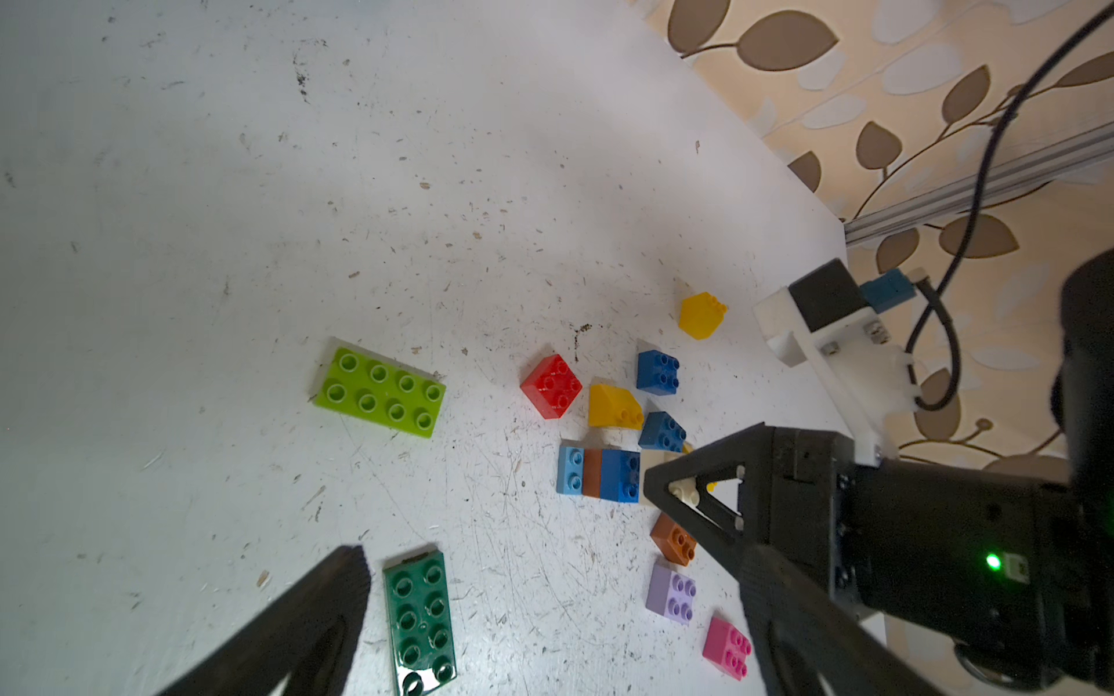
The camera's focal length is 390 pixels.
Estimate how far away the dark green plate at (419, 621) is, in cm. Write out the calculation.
Actual size ≈ 3.2 cm
Edge pixels: (389, 626), (450, 619)
Apparent size = √((450 - 389)² + (626 - 619)²) = 61 px
Distance = focal length × actual size / apparent size = 390 × 3.2 / 61 = 20.5 cm
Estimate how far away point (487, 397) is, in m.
0.264
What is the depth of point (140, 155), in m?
0.184
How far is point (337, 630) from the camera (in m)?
0.084
